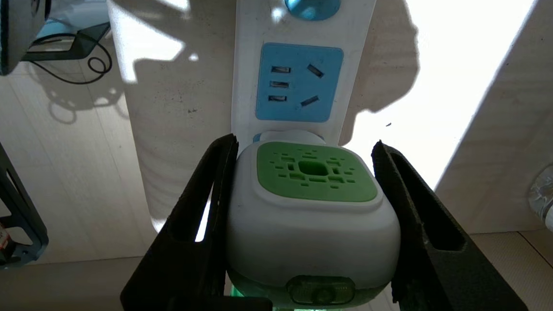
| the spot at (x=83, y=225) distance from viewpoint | 1278 mm |
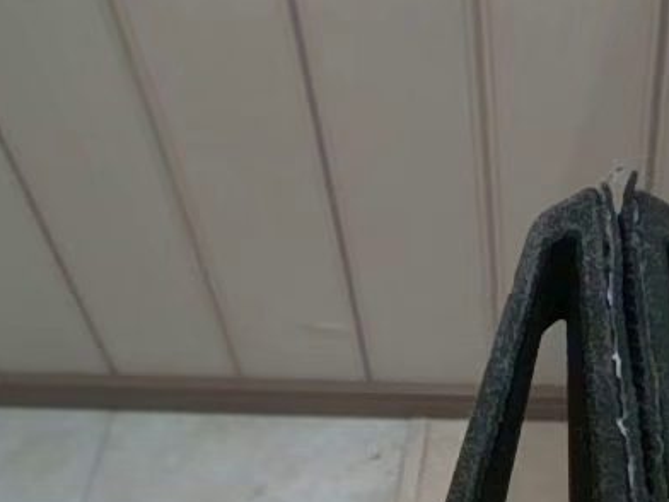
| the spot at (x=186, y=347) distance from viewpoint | 972 mm |
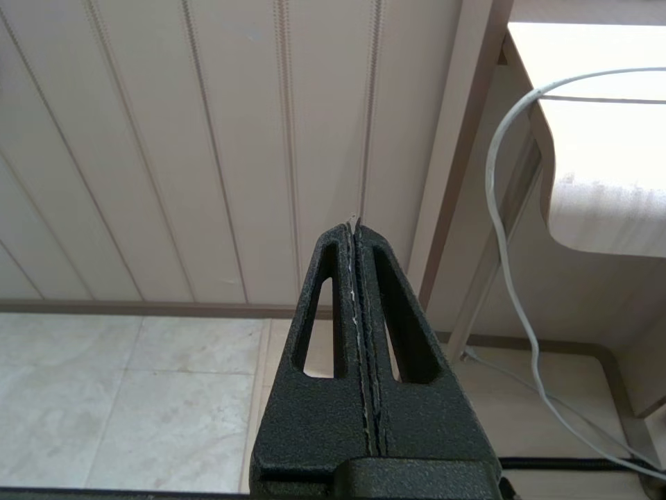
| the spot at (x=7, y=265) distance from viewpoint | 857 mm |
